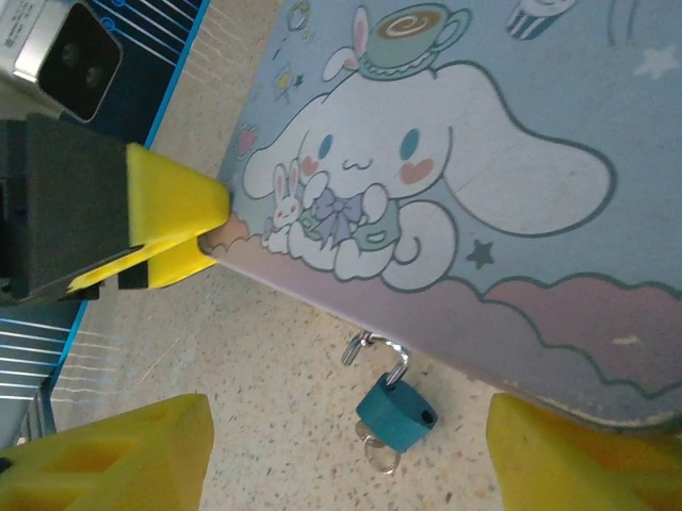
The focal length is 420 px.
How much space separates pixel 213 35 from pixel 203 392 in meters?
0.438

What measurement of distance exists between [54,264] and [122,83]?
1.907 ft

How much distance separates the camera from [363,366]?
0.623ft

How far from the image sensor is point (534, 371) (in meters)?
0.066

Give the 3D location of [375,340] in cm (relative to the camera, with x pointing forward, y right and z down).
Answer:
(18.8, 1.5, 3.6)

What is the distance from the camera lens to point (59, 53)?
0.173 metres

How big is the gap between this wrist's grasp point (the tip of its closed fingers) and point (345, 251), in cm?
3.9

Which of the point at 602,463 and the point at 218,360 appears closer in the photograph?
the point at 602,463

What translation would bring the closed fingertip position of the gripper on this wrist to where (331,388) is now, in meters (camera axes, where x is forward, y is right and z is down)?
(0.107, -0.006, 0.027)

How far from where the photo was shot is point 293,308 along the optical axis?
238mm

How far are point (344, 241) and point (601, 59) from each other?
2.55 inches

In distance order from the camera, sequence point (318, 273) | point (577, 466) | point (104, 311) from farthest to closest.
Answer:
point (104, 311) → point (318, 273) → point (577, 466)

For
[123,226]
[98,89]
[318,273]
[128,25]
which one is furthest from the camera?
[128,25]

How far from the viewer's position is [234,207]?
16.0 centimetres

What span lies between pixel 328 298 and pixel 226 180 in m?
0.090

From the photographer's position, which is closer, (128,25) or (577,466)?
(577,466)

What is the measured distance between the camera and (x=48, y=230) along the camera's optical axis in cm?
13.1

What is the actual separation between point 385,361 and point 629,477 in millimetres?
126

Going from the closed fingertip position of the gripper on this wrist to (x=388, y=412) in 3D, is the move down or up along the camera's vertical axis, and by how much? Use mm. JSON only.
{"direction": "down", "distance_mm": 20}

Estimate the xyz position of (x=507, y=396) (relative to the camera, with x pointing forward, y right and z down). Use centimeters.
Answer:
(8.4, 3.4, 2.8)

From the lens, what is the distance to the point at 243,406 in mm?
245

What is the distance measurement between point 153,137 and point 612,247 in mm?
640

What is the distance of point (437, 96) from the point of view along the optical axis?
3.86 inches

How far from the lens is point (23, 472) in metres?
0.062

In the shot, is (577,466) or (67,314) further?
(67,314)

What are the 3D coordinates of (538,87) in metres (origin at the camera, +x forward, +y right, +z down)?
(0.079, 0.038, -0.033)

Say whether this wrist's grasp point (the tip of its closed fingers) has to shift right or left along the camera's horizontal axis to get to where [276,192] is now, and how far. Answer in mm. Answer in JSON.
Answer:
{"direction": "left", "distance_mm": 24}
